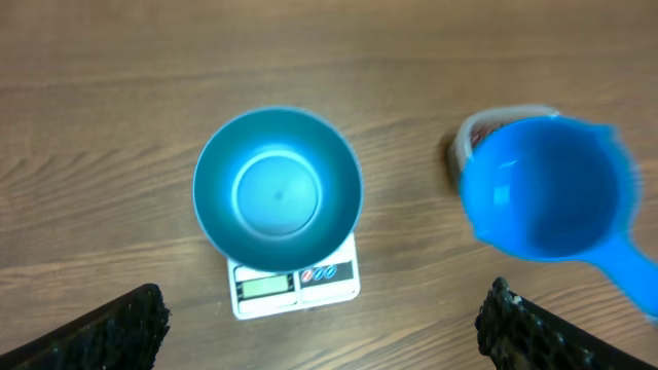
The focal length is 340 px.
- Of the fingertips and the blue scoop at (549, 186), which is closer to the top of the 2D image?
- The blue scoop at (549, 186).
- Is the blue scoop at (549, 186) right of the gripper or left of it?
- Right.
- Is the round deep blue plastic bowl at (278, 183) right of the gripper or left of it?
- Left.
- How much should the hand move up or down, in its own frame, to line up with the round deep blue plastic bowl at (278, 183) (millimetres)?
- Down 100 mm.
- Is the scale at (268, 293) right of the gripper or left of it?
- Left.
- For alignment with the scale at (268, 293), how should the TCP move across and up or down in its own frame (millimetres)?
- Left 72 mm, then down 215 mm.
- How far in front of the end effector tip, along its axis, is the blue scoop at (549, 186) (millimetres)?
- 127 mm.
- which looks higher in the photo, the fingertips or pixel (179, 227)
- Pixel (179, 227).
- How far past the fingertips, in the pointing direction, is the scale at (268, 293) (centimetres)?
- 22.7 cm.
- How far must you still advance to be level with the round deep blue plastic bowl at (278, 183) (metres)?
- 0.287 m.
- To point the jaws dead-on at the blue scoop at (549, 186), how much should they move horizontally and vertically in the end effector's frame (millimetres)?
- Right 146 mm, then down 25 mm.
